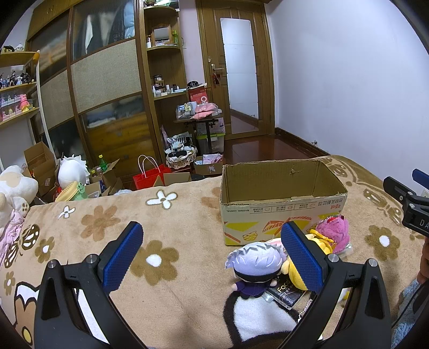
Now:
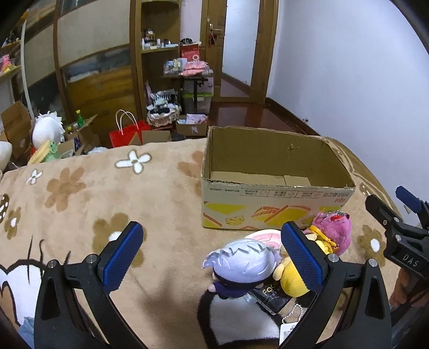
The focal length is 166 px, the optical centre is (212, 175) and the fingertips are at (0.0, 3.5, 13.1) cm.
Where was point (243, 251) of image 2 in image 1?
[253, 249]
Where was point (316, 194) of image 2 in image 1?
[311, 204]
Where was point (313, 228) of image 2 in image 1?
[312, 231]
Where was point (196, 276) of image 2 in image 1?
[221, 283]
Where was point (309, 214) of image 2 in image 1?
[311, 223]
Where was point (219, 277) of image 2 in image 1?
[238, 273]
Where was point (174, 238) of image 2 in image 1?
[202, 256]
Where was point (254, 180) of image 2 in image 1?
[262, 201]
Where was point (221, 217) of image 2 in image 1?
[238, 235]
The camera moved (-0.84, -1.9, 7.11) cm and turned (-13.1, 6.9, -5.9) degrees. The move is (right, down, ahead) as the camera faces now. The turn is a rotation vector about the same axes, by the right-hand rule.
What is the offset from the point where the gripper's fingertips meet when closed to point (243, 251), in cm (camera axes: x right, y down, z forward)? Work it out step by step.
In image 1: (253, 249)
Lens distortion: small
Corrected for the turn = (253, 249) rotated by (13.1, -6.9, 5.9) degrees = (225, 209)
Shift in y = 209 - 251 = -42 px
Pixels from centre = 209 - 175 = 34 px
Depth = (focal length × move down - pixels from centre × move ahead) / shift = (166 × (-1.9) - 34 × 7.11) / (-42) = (-315.4 - 241.74) / (-42) = -557.14 / (-42) = 13.3 cm
Right of the camera ≈ 2.8 cm
Down from the camera ≈ 6.7 cm
Offset = (right, down, depth) - fingertips = (2.8, 6.7, 13.3) - (0.0, 3.5, 13.1) = (2.8, 3.2, 0.2) cm
Would closing now pinch that exact spot? no
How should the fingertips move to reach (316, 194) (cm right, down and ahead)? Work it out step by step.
In image 1: (311, 204)
Lens distortion: significant, but it mostly cancels in the depth
Corrected for the turn = (311, 204) rotated by (13.1, -6.9, 5.9) degrees = (283, 173)
Shift in x = 283 - 316 = -33 px
Pixels from centre = 283 - 212 = 71 px
Depth = (focal length × move right - pixels from centre × move ahead) / shift = (166 × (-0.84) - 71 × 7.11) / (-33) = (-139.44 - 504.81) / (-33) = -644.25 / (-33) = 19.5 cm
Right of the camera ≈ 14.4 cm
Down from the camera ≈ 2.6 cm
Offset = (right, down, depth) - fingertips = (14.4, 2.6, 19.5) - (0.0, 3.5, 13.1) = (14.4, -0.9, 6.4) cm
Would closing now pinch that exact spot? no
